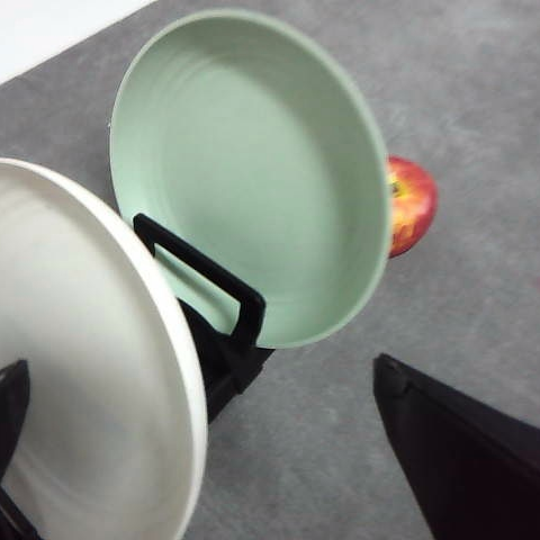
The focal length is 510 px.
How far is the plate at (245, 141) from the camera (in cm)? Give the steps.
True span ≈ 19.3 cm
Edges: (139, 54), (379, 280)
Apparent span = √((379 - 139)² + (280 - 54)²) = 330 px
Distance = focal length · true span / apparent span = 510 · 19.3 / 330 = 29.8 cm
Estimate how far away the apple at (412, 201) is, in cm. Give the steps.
True span ≈ 6.1 cm
Edges: (412, 162), (413, 245)
Apparent span = √((413 - 412)² + (245 - 162)²) = 83 px
Distance = focal length · true span / apparent span = 510 · 6.1 / 83 = 37.5 cm
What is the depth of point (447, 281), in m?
0.388
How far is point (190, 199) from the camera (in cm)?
35.7
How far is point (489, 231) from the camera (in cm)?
41.6
